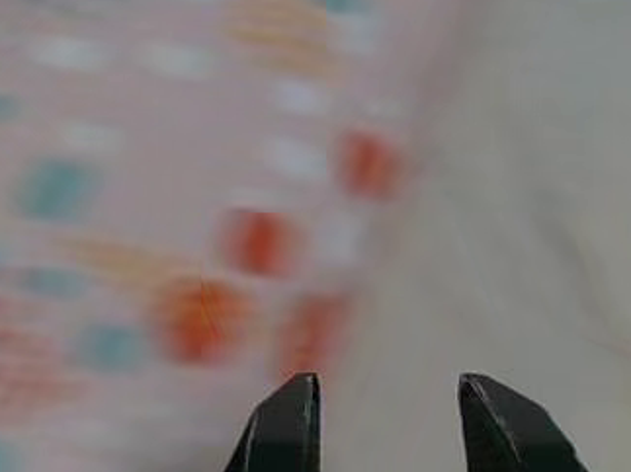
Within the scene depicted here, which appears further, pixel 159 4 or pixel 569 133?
pixel 569 133

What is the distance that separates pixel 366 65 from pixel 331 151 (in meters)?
0.061

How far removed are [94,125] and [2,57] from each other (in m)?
0.049

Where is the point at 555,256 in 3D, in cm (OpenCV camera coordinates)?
(13.5, 1.2, 44.7)

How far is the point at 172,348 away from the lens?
276mm

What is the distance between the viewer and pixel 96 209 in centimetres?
29.0

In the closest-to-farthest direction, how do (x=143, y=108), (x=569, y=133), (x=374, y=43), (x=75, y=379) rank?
(x=75, y=379) < (x=143, y=108) < (x=374, y=43) < (x=569, y=133)

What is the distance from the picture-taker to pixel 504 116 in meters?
0.509

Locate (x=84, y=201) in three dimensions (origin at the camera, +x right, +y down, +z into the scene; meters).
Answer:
(-0.083, -0.012, 0.290)

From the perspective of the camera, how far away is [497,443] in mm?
93

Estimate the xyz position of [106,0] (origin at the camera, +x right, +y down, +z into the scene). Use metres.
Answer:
(-0.089, -0.099, 0.347)

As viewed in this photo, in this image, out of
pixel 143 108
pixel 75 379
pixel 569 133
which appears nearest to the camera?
pixel 75 379

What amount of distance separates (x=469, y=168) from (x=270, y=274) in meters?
0.213

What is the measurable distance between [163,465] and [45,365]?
0.165ft

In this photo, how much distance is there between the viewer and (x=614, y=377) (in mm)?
403

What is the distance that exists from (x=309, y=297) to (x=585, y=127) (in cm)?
26.8

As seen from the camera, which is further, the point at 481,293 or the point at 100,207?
the point at 481,293

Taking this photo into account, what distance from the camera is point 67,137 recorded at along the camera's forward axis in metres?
0.302

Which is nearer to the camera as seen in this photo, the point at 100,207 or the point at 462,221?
the point at 100,207

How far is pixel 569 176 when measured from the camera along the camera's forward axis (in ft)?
1.579

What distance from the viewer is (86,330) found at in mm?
267

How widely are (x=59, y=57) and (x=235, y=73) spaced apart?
72 millimetres

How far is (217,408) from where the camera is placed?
0.910 feet
